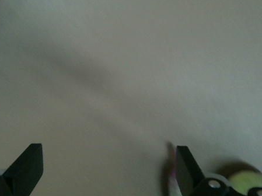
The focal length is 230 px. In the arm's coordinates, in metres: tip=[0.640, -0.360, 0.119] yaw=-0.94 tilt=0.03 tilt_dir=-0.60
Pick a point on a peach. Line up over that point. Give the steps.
Peach: pixel (253, 182)
Where the gripper would land: (112, 114)
Gap right in the image ≈ 0.165 m
Gap up in the image ≈ -0.077 m
Image right, in the arm's axes = (cos(yaw), sin(yaw)) = (cos(-0.94), sin(-0.94)) = (0.590, -0.808)
Image up, in the arm's axes = (-sin(yaw), cos(yaw)) = (0.808, 0.590)
Move = gap right × image right + gap up × image up = 0.165 × (0.590, -0.808) + (-0.077) × (0.808, 0.590) = (0.035, -0.179) m
Target = tip + move = (0.640, -0.360) + (0.035, -0.179) = (0.675, -0.539) m
Distance to move = √(0.035² + (-0.179)²) = 0.182 m
Lined up to begin with (within 0.02 m)? 0.182 ≥ 0.02, so no
